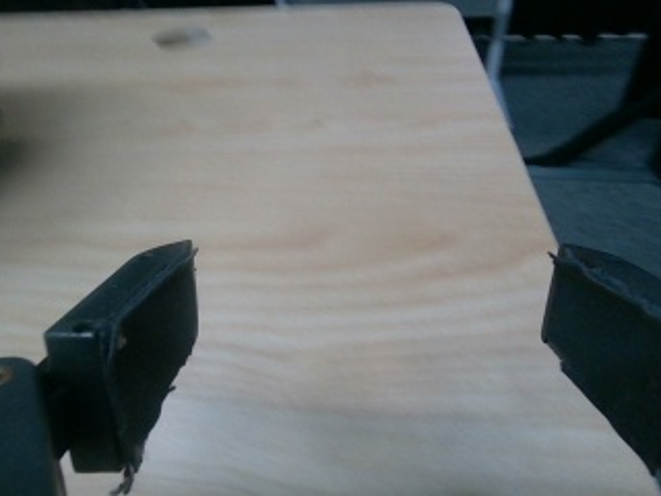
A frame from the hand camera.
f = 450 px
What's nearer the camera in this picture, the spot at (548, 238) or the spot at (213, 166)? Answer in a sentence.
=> Between the spot at (548, 238) and the spot at (213, 166), the lens is nearest to the spot at (548, 238).
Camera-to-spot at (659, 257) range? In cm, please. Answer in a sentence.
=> From the viewpoint of this photo, the spot at (659, 257) is 101.0 centimeters away.
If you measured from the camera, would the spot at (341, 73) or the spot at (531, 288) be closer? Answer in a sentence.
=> The nearer to the camera, of the spot at (341, 73) and the spot at (531, 288), is the spot at (531, 288).
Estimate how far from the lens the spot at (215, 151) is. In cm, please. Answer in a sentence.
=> Along the camera's viewing axis, the spot at (215, 151) is 25.0 centimeters out.
